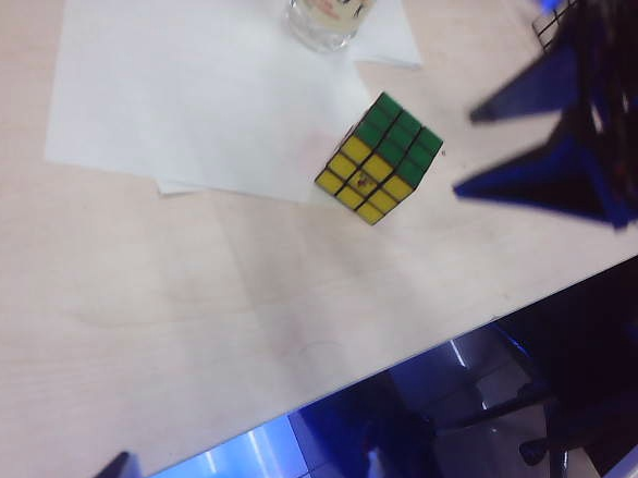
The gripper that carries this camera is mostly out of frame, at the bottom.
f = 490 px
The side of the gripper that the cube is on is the right.
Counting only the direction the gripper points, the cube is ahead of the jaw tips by 25.6 centimeters.
